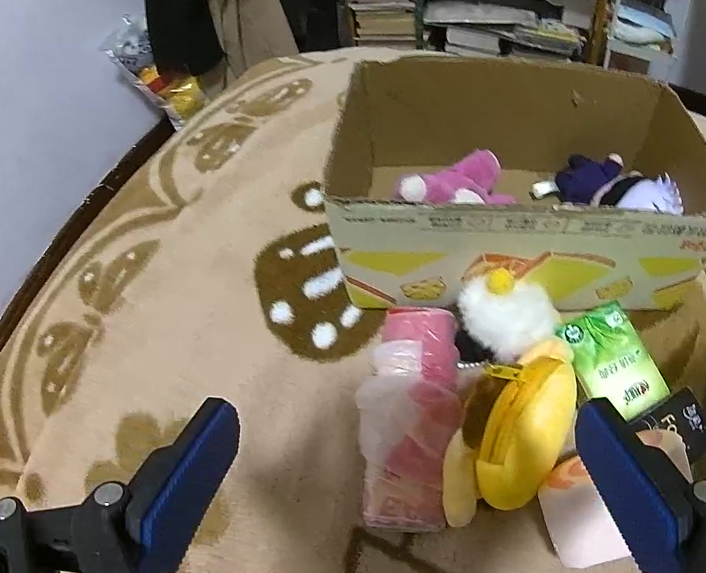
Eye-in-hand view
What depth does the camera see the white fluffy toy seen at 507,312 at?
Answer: 8.9 inches
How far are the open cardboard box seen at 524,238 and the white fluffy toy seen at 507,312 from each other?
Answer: 1.7 inches
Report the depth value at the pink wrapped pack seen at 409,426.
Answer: 8.8 inches
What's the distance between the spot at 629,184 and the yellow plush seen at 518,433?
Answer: 8.1 inches
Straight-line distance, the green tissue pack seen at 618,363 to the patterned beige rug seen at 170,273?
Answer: 13.3 inches
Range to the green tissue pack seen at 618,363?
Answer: 8.5 inches
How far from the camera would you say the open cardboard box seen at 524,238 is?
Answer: 8.3 inches
